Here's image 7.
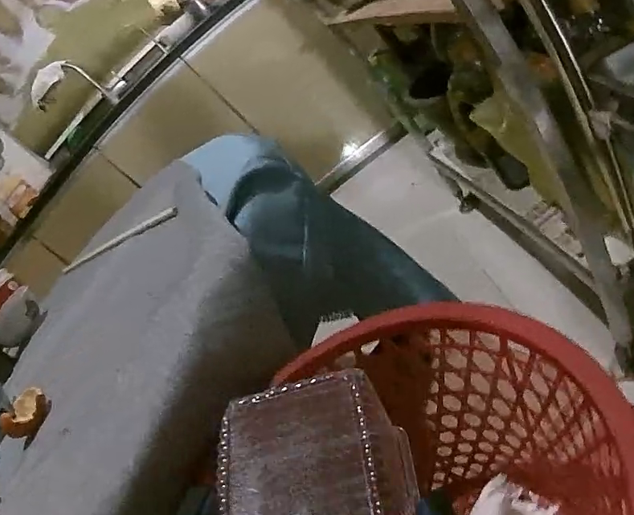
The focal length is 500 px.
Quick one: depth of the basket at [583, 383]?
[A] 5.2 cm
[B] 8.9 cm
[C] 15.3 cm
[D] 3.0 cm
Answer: C
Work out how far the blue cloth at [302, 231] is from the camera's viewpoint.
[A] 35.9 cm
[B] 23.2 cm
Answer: A
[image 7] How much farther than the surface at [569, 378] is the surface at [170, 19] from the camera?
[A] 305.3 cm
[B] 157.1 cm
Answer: B
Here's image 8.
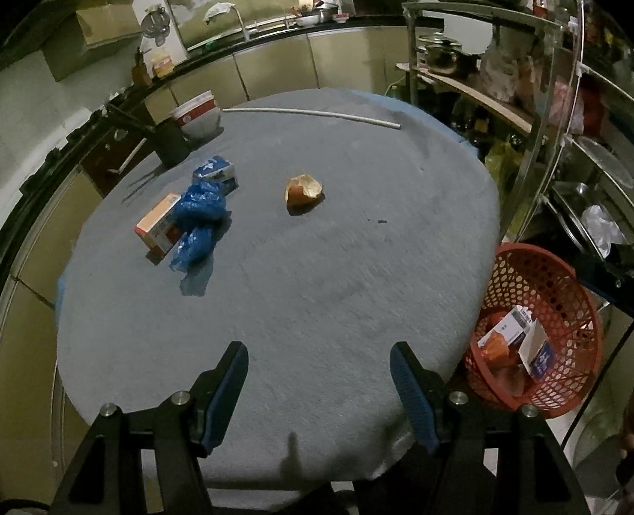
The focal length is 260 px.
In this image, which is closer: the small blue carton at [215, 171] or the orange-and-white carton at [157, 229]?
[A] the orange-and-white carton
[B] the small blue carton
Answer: A
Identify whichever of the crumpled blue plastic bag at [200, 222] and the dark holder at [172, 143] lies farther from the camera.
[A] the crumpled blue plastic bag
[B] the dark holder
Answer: B
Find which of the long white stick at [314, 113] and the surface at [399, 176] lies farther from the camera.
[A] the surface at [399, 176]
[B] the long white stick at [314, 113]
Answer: B
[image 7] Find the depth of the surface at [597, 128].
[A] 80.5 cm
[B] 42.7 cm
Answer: B
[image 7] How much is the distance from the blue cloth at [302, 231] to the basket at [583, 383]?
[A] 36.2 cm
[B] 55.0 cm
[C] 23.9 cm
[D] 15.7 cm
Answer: C
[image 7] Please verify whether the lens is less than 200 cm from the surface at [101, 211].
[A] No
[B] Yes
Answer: B
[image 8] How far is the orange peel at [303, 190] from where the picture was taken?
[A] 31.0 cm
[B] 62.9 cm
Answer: A
